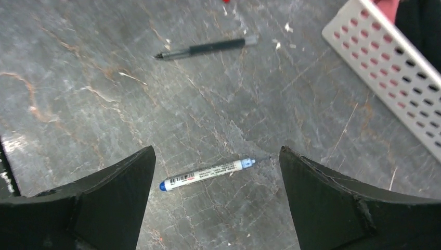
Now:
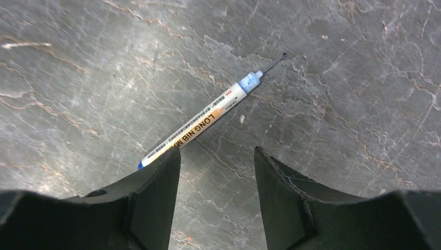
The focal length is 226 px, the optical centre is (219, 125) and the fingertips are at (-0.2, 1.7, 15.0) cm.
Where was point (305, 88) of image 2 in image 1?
[272, 172]
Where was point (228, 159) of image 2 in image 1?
[212, 194]
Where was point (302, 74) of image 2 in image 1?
[273, 163]
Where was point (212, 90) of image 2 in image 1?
[222, 150]
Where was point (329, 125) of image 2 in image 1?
[277, 199]
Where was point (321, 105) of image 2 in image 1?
[277, 185]
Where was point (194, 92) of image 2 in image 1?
[212, 146]
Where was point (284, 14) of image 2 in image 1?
[275, 129]
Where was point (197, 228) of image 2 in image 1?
[170, 233]
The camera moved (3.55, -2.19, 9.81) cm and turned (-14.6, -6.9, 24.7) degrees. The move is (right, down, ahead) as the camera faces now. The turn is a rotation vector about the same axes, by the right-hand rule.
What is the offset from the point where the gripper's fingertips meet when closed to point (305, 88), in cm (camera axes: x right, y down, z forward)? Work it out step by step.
Match in image 1: (272, 172)
Lens distortion: small
Corrected for the turn = (272, 172) rotated by (14.6, 6.9, -24.7) degrees = (304, 83)
Disparity in y = 83 − 88 = -5 px, too small to triangulate
Estimated depth ≈ 15.1 cm
Right of the camera = (x − centre x) × depth ÷ focal length = (305 − 219) × 15.1 ÷ 226 = 5.7 cm
Down from the camera = (y − centre y) × depth ÷ focal length = (88 − 125) × 15.1 ÷ 226 = -2.5 cm
From the fingertips = (right, down, depth) − fingertips = (5.7, -2.5, 15.1) − (-0.2, 1.7, 15.0) = (5.9, -4.2, 0.1) cm
Between the fingers? no
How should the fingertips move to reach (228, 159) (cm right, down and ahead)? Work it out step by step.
Match in image 1: (212, 194)
Lens distortion: small
Corrected for the turn = (212, 194) rotated by (14.6, 6.9, -24.7) degrees = (255, 127)
Disparity in y = 127 − 159 = -32 px
Pixels from centre = 127 − 125 = 2 px
Depth = (focal length × move down − pixels from centre × move ahead) ÷ disparity = (226 × (-2.19) − 2 × 9.81) ÷ (-32) = (-494.94 − 19.62) ÷ (-32) = -514.56 ÷ (-32) = 16.1 cm
Right of the camera = (x − centre x) × depth ÷ focal length = (228 − 219) × 16.1 ÷ 226 = 0.6 cm
Down from the camera = (y − centre y) × depth ÷ focal length = (159 − 125) × 16.1 ÷ 226 = 2.4 cm
From the fingertips = (right, down, depth) − fingertips = (0.6, 2.4, 16.1) − (-0.2, 1.7, 15.0) = (0.8, 0.7, 1.1) cm
Between the fingers? maybe
